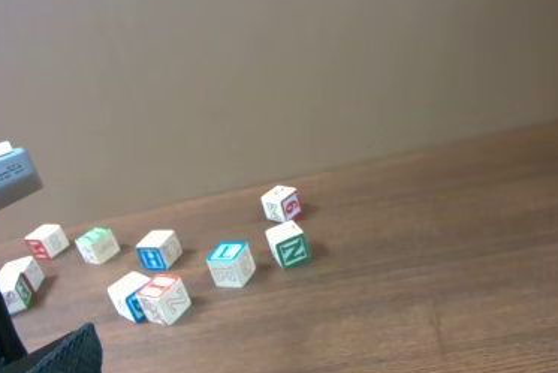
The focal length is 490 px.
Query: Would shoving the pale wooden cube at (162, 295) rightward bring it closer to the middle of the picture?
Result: yes
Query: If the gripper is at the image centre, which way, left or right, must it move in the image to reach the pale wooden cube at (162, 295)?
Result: left
